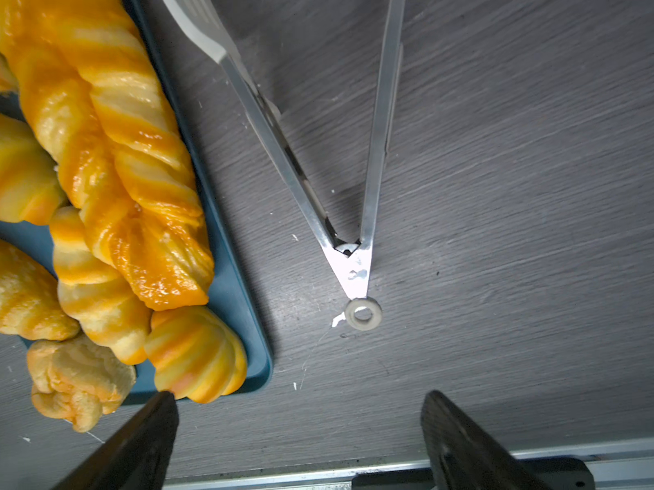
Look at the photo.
Q1. Quick check: how far is point <178, 92> from point <595, 369>? (Unit: mm)
A1. About 346 millimetres

Q2. What's the depth of point <259, 279> in this frame? (Unit: mm)
A2. About 219 millimetres

Q3. point <473, 131> vs point <105, 399>, which is further away
A3. Point <105, 399>

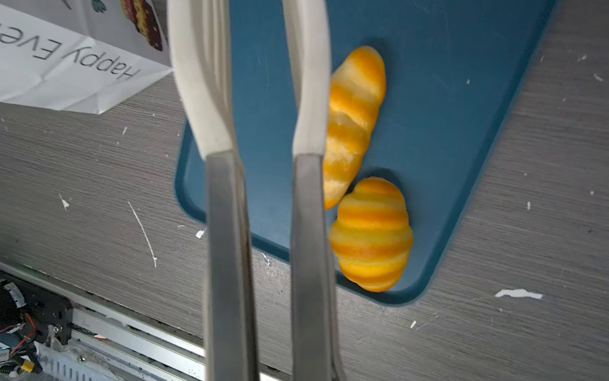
Q4. Quick check: how far is point <15, 353> from point <101, 375>? (Unit: mm)
A4. About 123 millimetres

Q5. What's the depth of point <101, 375> in this frame? (Unit: mm)
A5. About 397 millimetres

Q6. point <151, 48> vs point <15, 353>, which is further away
A6. Point <15, 353>

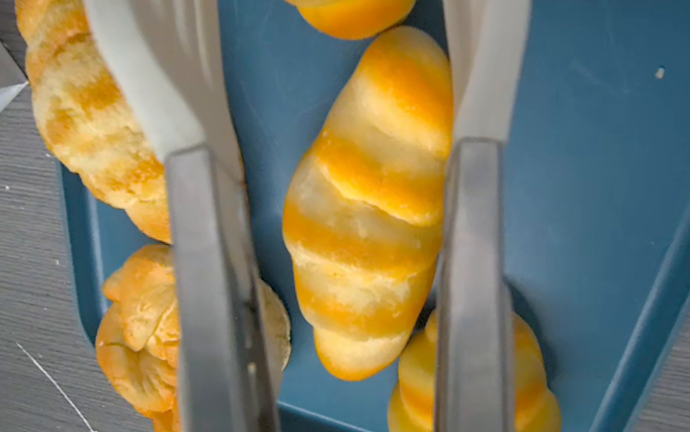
Q7. Quick check: how far is point <386, 124> from point <439, 200>? (Unit: mm)
A7. About 31 millimetres

Q8. What's the depth of point <25, 426> in this frame? (Unit: mm)
A8. About 354 millimetres

Q9. point <386, 124> vs point <313, 90>, which is further away
A9. Point <313, 90>

